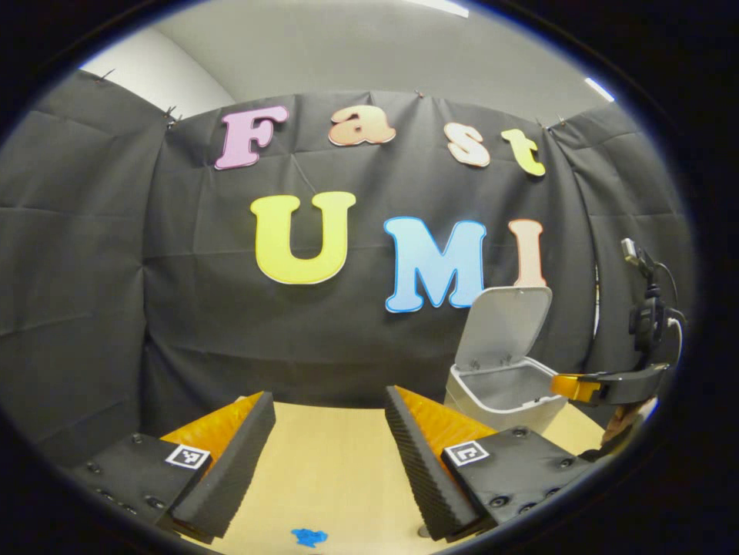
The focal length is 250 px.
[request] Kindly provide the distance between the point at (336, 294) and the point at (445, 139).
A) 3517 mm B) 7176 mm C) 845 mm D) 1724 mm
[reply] C
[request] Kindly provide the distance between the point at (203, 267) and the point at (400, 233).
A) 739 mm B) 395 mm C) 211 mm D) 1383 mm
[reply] A
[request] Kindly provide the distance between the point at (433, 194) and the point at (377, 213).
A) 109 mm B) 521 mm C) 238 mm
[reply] C
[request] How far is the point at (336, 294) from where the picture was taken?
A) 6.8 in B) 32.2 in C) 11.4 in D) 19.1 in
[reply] B
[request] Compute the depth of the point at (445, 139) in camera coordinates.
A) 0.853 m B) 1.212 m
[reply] A
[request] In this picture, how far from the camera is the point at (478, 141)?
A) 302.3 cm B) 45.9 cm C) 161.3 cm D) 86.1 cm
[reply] D
